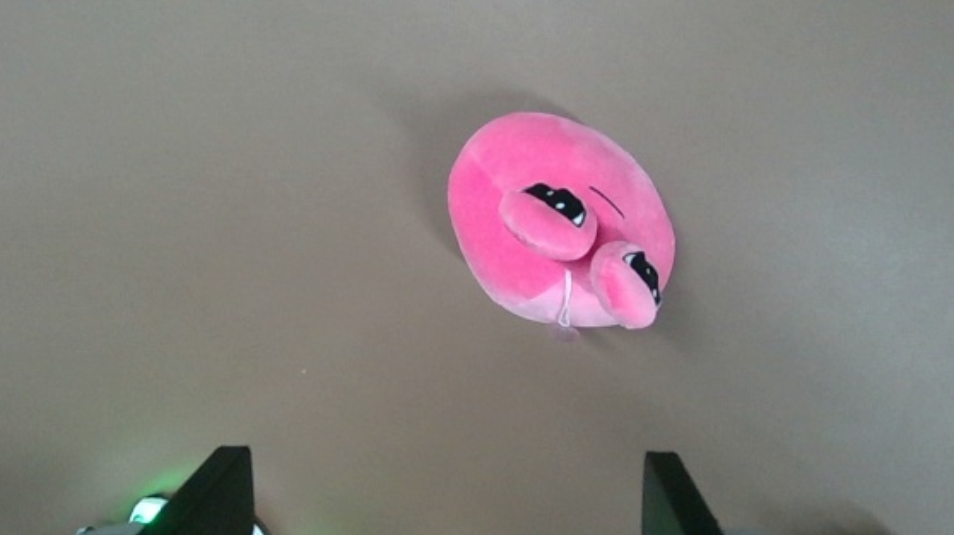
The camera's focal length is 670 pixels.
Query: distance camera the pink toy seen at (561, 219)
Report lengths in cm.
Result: About 40.5cm from the camera.
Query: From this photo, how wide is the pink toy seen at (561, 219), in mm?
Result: It's about 166mm across.
